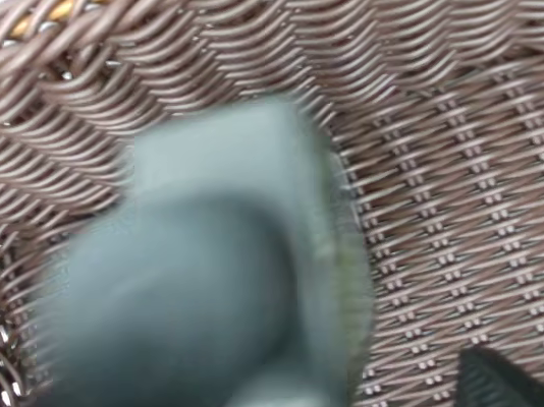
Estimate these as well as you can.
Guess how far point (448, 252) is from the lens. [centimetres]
21.5 centimetres
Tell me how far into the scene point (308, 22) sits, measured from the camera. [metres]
0.169 metres
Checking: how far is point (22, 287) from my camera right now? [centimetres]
23.4 centimetres
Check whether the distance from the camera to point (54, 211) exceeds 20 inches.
No
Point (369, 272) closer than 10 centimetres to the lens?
No
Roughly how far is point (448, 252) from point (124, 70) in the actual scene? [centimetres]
12.4 centimetres
